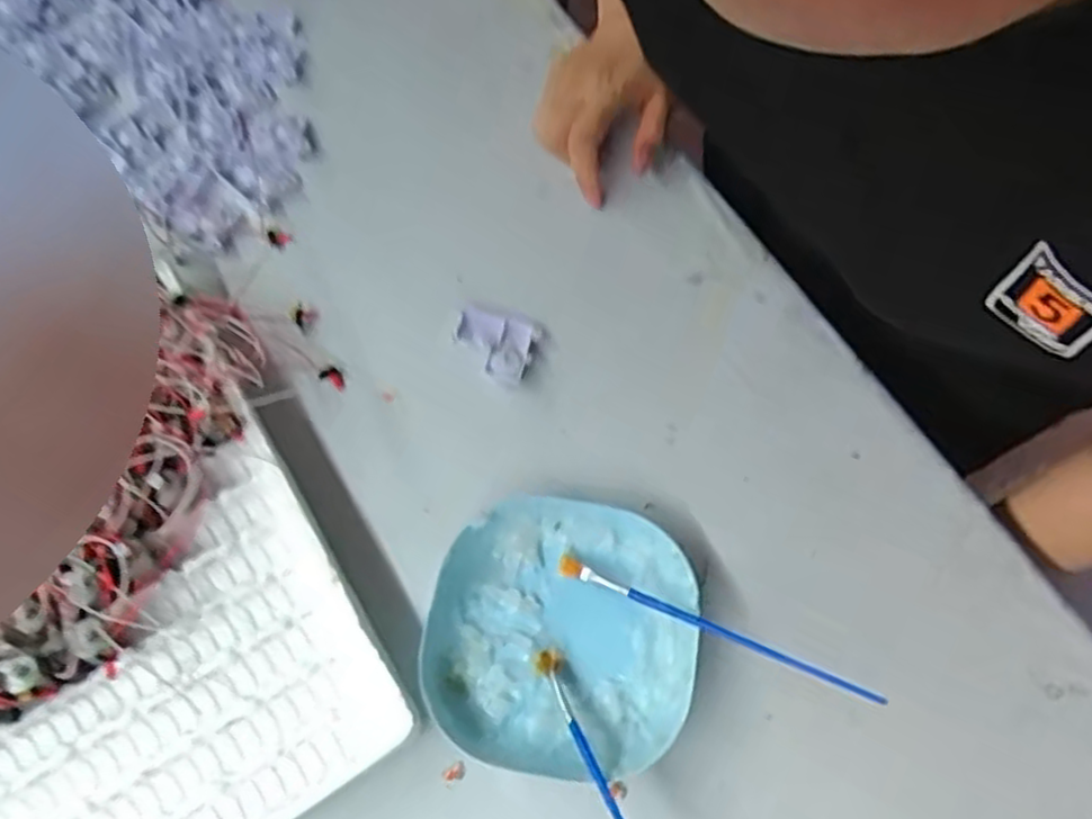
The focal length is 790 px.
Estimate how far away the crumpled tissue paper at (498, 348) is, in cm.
48.0
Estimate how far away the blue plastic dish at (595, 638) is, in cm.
40.7
